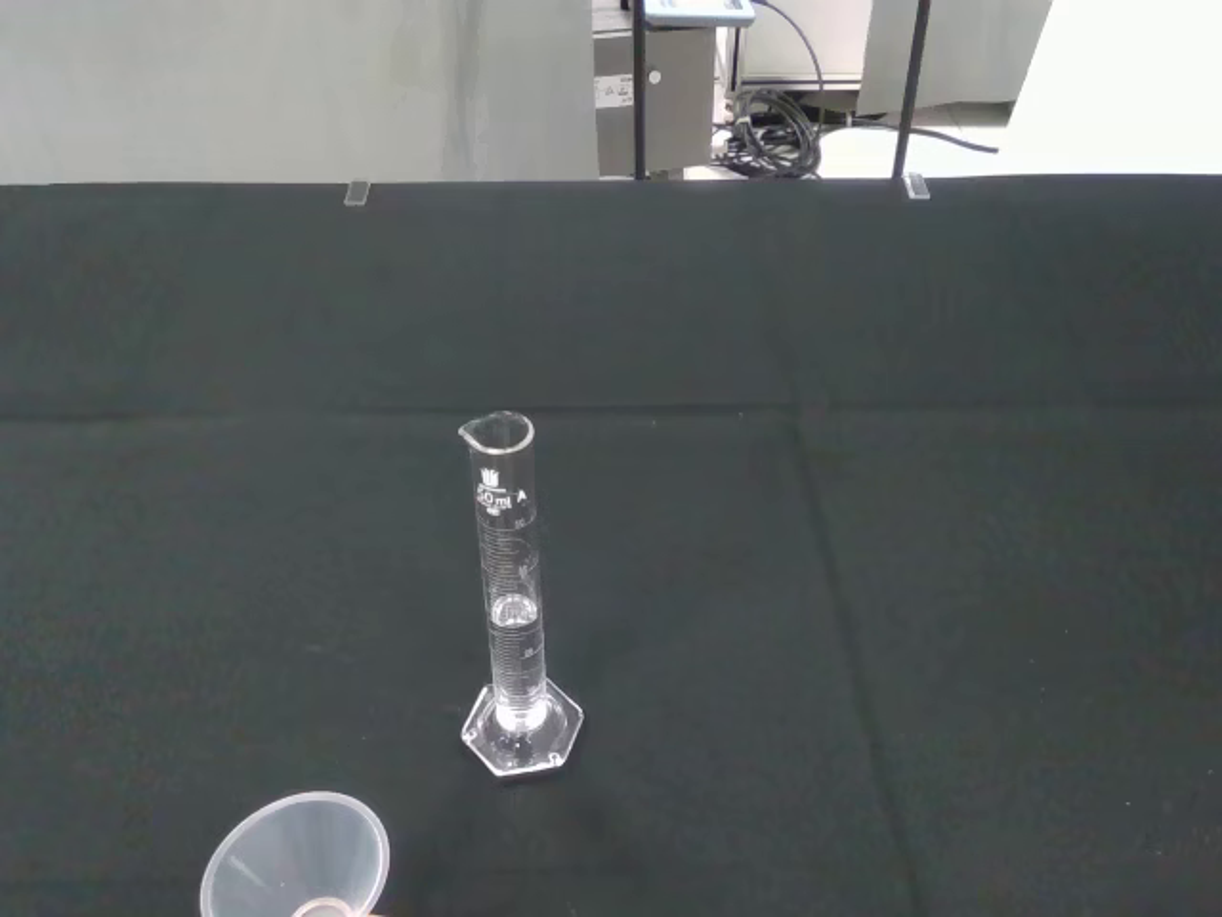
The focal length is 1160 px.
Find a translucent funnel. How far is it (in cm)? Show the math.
Position in the image: (312, 854)
Opposite edges: (214, 854), (388, 854)
Apparent size = 388 - 214 = 174 px
True size ≈ 6.2 cm
Distance = focal length × true size / apparent size = 1160 × 6.2 / 174 = 41.3 cm
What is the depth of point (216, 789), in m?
0.57
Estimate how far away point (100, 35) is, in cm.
192.5
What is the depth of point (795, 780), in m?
0.58
